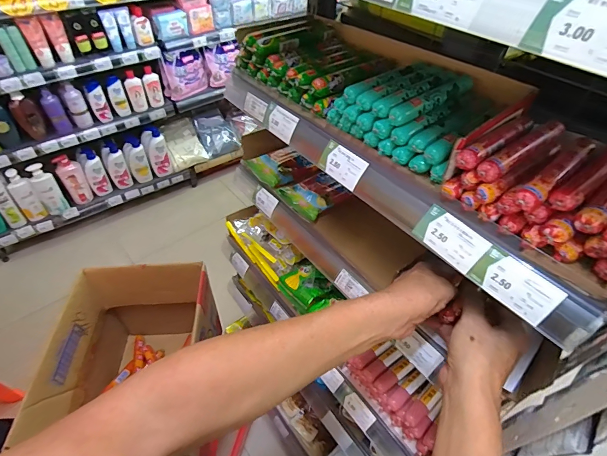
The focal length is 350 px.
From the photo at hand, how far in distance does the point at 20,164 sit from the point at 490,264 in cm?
147.2

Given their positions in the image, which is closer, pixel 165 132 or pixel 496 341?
pixel 496 341

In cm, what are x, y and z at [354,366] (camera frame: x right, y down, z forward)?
(8.6, 23.7, 60.7)

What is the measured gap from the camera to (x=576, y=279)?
0.322 meters

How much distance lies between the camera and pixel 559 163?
0.359 meters

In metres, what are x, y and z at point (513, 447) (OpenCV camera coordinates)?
(0.215, 0.226, 0.376)

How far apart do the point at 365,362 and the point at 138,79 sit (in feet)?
4.353

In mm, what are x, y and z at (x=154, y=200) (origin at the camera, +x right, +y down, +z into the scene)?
(-704, -129, 1598)

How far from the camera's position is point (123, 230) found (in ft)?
5.017

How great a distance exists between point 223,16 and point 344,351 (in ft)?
4.998

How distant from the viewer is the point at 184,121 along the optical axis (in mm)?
1655

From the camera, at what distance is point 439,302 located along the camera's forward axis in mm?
393

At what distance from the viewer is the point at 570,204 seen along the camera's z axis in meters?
0.316

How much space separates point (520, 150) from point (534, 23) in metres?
0.156

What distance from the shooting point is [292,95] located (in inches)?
20.14

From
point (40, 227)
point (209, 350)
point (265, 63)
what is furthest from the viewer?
point (40, 227)

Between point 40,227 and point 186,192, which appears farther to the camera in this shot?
point 186,192

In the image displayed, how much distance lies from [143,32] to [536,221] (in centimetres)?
142.0

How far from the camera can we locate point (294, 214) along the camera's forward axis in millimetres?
627

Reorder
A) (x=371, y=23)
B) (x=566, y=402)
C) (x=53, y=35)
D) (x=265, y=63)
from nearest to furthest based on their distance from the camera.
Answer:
(x=566, y=402) < (x=265, y=63) < (x=371, y=23) < (x=53, y=35)

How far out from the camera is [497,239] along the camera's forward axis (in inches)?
14.11

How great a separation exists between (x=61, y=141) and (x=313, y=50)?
3.713 ft

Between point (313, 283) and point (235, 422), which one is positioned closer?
point (235, 422)
